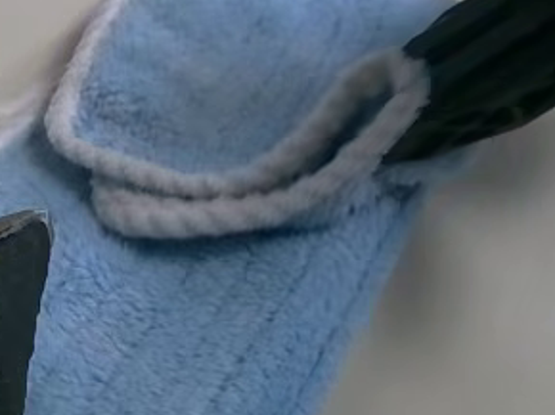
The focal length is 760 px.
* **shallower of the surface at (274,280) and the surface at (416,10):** surface at (274,280)
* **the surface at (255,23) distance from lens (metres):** 0.23
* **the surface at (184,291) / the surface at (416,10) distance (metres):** 0.12
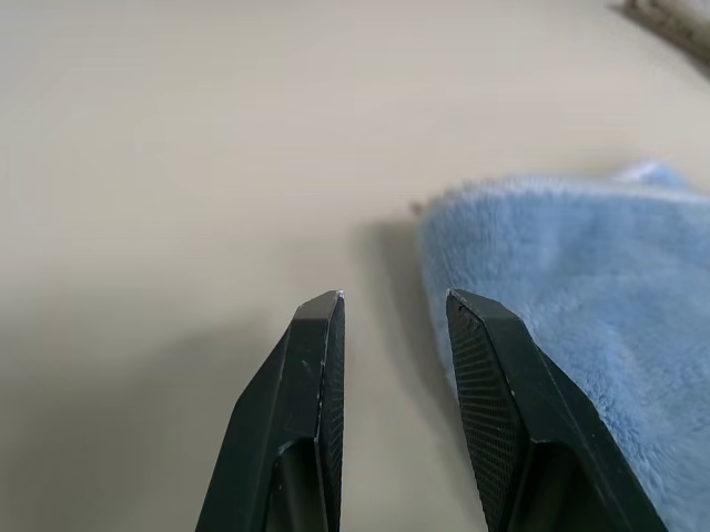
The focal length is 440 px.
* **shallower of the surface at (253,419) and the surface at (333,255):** surface at (253,419)
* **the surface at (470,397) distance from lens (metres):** 0.08
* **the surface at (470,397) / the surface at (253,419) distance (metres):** 0.04
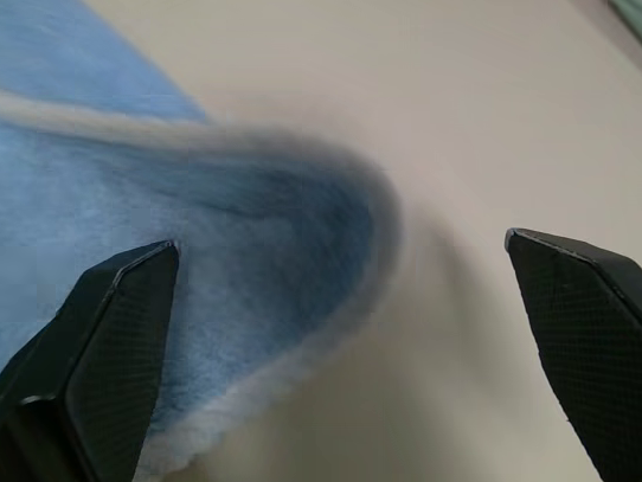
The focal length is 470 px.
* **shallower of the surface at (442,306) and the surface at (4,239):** surface at (4,239)
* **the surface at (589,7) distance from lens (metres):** 0.32
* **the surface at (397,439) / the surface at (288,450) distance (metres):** 0.03
